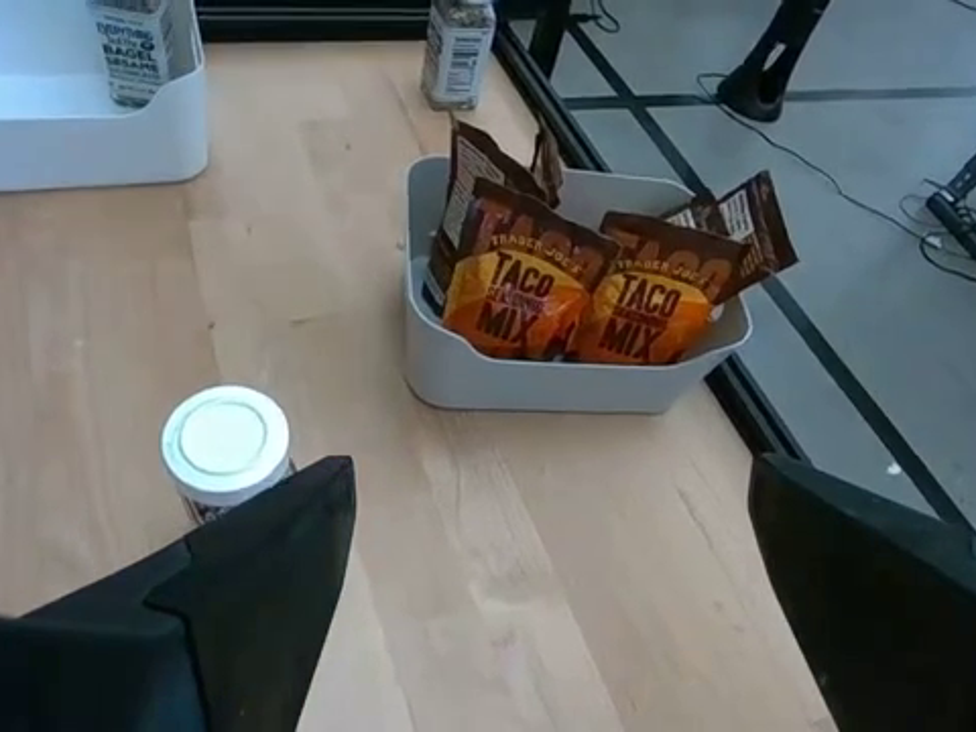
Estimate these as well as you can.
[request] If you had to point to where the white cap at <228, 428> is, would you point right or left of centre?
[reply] Left
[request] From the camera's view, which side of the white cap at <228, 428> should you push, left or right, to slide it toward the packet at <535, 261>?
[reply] Left
